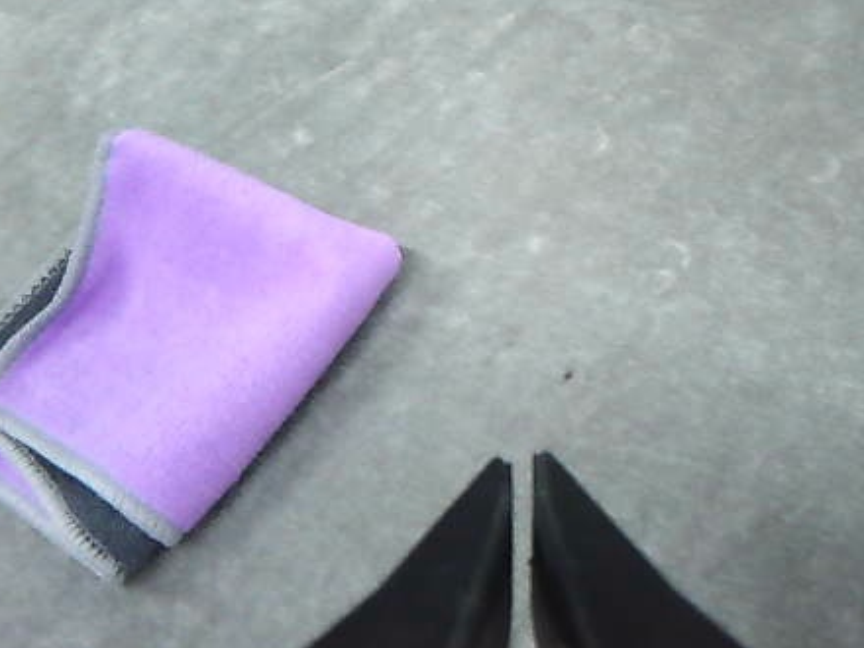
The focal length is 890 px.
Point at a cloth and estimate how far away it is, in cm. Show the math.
Location: (171, 338)
Opposite edges: (30, 522), (267, 186)
Span in the image = √((267 − 30)² + (522 − 186)²) = 411 px
Physical span ≈ 13.2 cm
Distance = focal length × physical span / span in the image = 890 × 13.2 / 411 = 28.6 cm
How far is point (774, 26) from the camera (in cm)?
36.0
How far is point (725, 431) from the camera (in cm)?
25.9
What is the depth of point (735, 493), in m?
0.25
